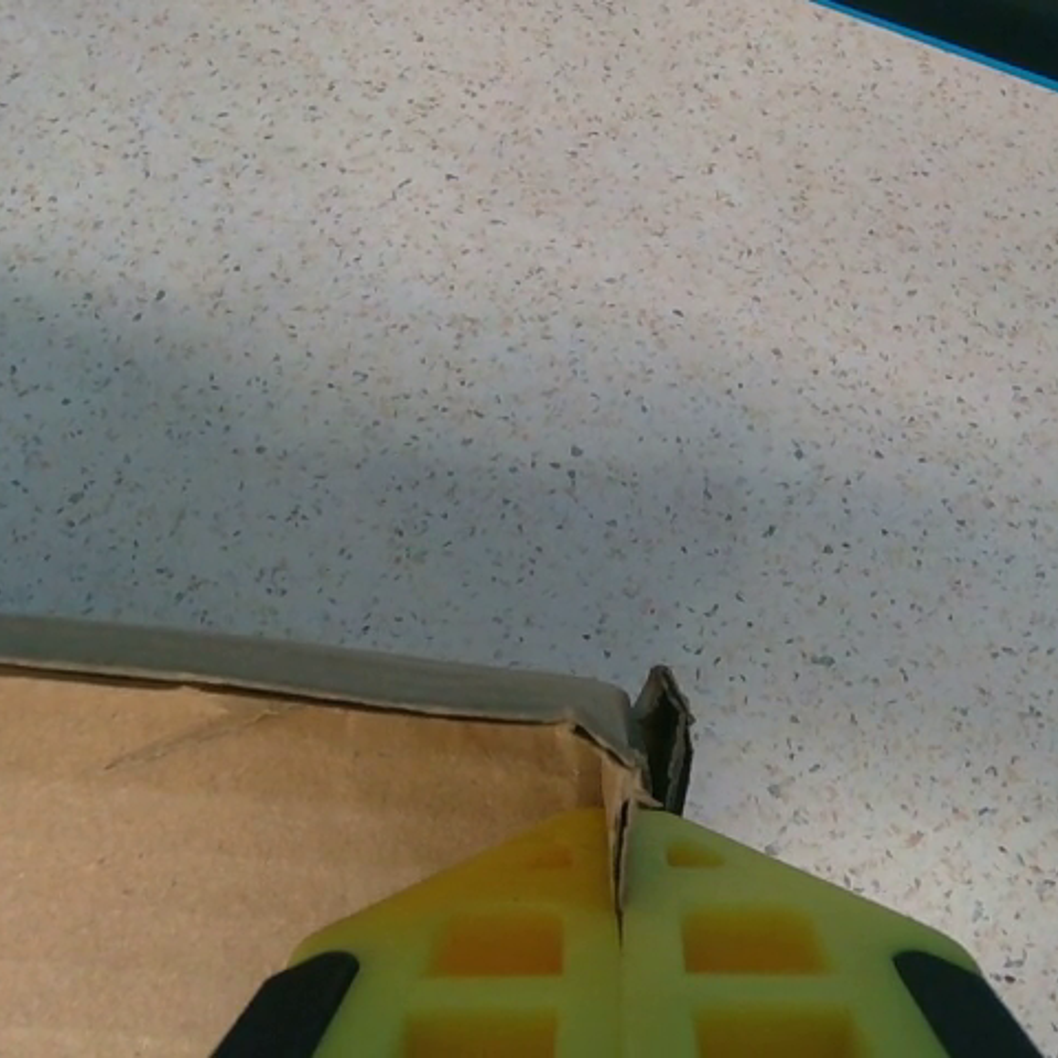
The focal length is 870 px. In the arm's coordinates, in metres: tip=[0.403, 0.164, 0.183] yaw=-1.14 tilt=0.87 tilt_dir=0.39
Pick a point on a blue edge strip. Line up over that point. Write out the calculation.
Blue edge strip: at (1015, 71)
Going straight down, the gripper lands at: (595, 891)
Gap right in the picture ≈ 0.188 m
Gap up in the picture ≈ 0.338 m
Picture right, in the arm's axes = (cos(yaw), sin(yaw)) = (cos(-1.14), sin(-1.14)) = (0.418, -0.909)
Picture up, in the arm's axes = (-sin(yaw), cos(yaw)) = (0.909, 0.418)
Move = gap right · picture right + gap up · picture up = 0.188 · (0.418, -0.909) + 0.338 · (0.909, 0.418) = (0.386, -0.030) m
New position = tip + move = (0.403, 0.164) + (0.386, -0.030) = (0.789, 0.134) m
Length of the move = √(0.386² + (-0.030)²) = 0.387 m
Already lined up (within 0.02 m)? 0.387 ≥ 0.02, so no
